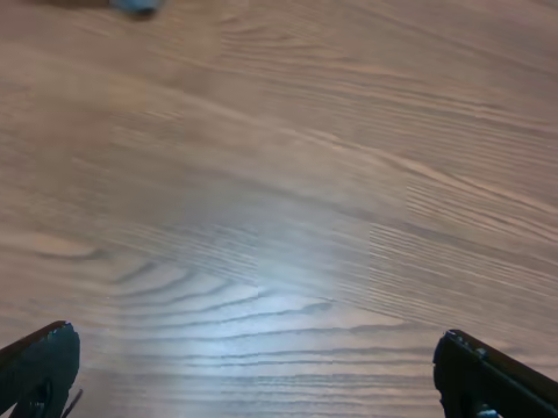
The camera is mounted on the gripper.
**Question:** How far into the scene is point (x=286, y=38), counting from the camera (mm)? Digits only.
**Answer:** 414

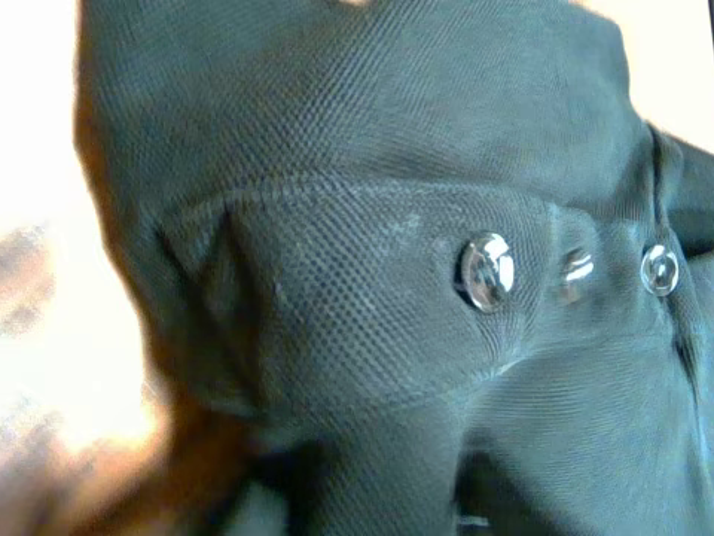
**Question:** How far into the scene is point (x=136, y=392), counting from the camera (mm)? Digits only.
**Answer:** 86

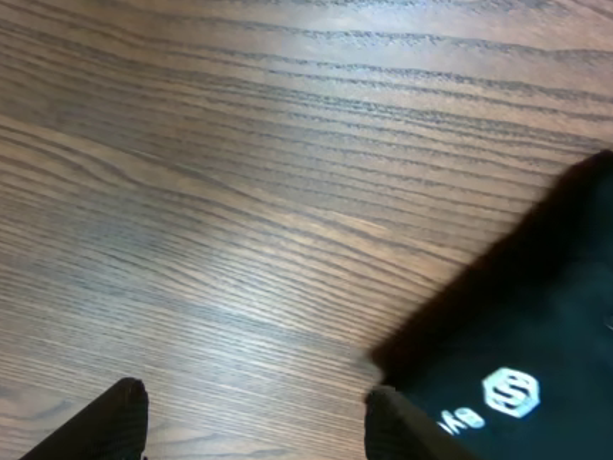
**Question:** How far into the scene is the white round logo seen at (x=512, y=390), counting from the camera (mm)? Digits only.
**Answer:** 244

